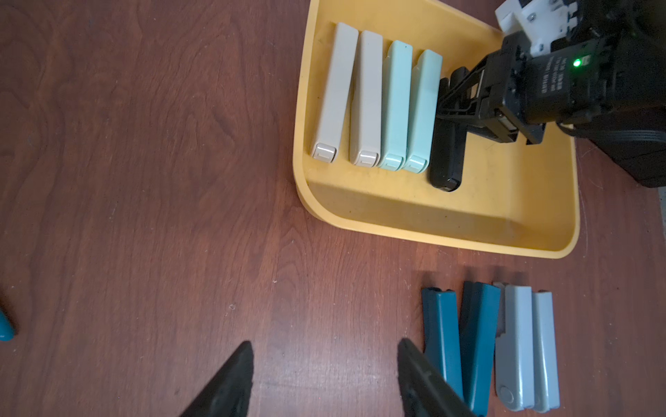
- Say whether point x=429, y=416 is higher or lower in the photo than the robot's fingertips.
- In the photo, point x=429, y=416 appears lower than the robot's fingertips.
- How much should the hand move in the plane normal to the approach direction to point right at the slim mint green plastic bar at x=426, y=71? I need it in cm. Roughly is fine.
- Shift 12cm right and 10cm up.
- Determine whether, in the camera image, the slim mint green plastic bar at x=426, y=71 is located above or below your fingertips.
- In the camera image, the slim mint green plastic bar at x=426, y=71 is above the fingertips.
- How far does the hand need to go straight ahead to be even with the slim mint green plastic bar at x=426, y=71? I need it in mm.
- About 261mm, forward only.
